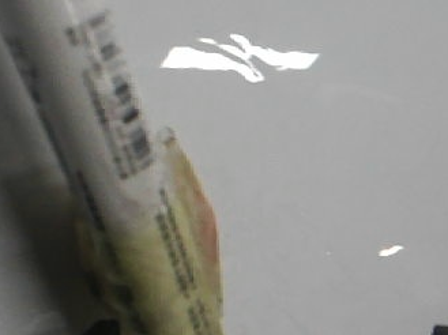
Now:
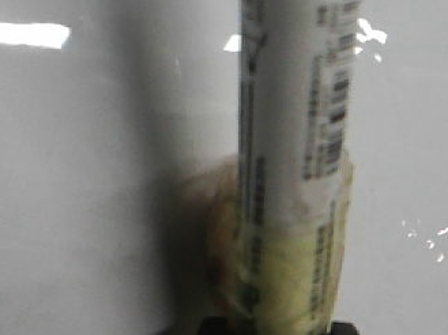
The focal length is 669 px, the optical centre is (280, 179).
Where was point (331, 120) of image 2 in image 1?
[124, 121]
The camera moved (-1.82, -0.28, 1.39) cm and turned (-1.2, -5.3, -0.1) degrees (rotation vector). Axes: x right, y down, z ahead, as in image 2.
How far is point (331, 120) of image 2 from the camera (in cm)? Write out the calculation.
Same point in image 1: (124, 121)
Lens distortion: small
With the camera's turn undone = (124, 121) rotated by (1.2, 5.3, 0.1) degrees = (188, 108)
Shift in x = 188 - 331 = -143 px
Pixels from centre = 188 - 280 = -92 px
Depth = (focal length × move right - pixels from centre × move ahead) / shift = (669 × (-1.82) - (-92) × 1.39) / (-143) = (-1217.58 - (-127.88)) / (-143) = -1089.7 / (-143) = 7.6 cm
